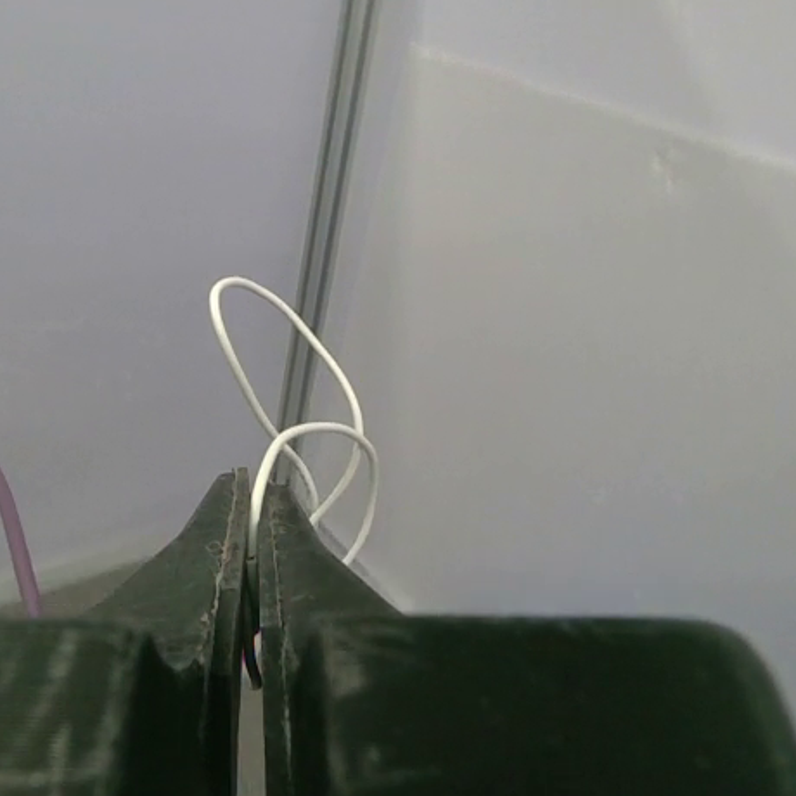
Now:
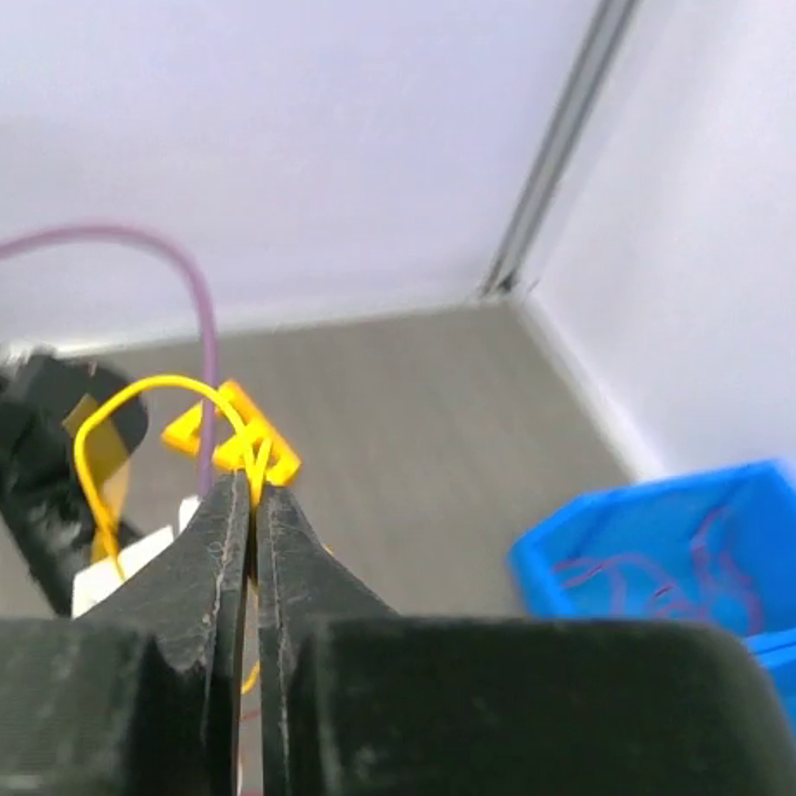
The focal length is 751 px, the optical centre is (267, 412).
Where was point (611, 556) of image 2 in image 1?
hidden
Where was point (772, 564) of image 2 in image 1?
hidden
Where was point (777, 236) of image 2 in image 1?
[467, 442]
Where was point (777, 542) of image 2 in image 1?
hidden
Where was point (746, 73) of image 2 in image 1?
[413, 321]
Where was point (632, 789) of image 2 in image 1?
on the gripper
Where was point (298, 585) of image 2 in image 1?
on the gripper
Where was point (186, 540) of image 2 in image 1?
on the gripper
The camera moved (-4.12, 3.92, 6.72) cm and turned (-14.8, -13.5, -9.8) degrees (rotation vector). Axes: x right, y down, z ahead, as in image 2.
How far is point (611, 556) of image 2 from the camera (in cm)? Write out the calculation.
In image 1: hidden, so can't triangulate
Depth by eye ≈ 68.1 cm
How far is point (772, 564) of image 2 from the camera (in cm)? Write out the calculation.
In image 1: hidden, so can't triangulate
Depth by eye ≈ 65.3 cm
